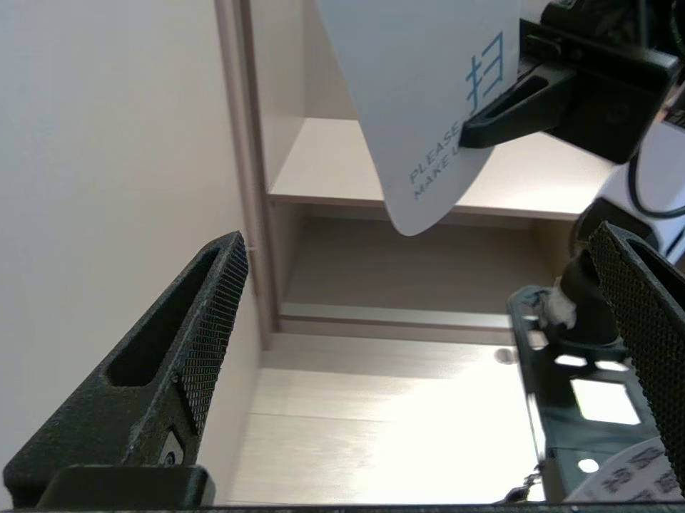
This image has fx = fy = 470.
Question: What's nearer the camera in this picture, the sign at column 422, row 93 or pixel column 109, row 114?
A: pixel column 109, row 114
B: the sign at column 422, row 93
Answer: B

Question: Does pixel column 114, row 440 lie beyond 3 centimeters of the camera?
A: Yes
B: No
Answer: A

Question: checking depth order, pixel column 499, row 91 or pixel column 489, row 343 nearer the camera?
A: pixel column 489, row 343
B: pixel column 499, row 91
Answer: B

